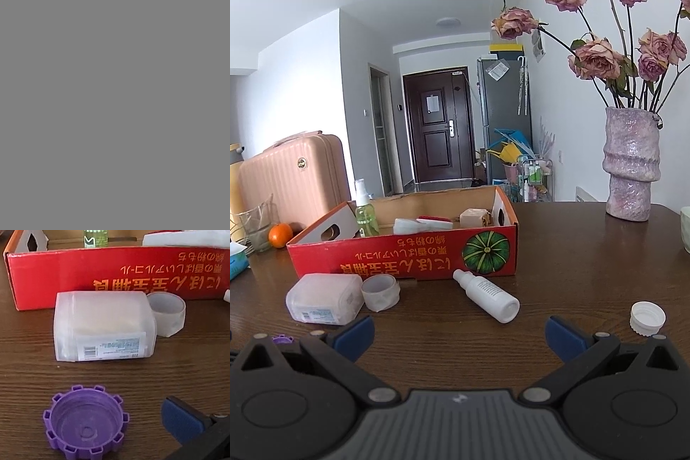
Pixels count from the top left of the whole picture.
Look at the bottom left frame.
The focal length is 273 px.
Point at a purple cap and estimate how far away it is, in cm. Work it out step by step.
Location: (85, 426)
Endpoints: (43, 423), (127, 424)
Apparent size = √((127 − 43)² + (424 − 423)²) = 84 px
True size ≈ 5.3 cm
Distance = focal length × true size / apparent size = 273 × 5.3 / 84 = 17.2 cm
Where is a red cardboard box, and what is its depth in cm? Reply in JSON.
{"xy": [150, 275], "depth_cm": 28.1}
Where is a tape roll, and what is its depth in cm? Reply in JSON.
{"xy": [167, 314], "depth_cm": 24.4}
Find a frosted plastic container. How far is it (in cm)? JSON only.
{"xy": [103, 327], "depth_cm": 21.5}
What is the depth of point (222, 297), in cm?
30.5
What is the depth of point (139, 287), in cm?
29.1
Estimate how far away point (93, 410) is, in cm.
18.0
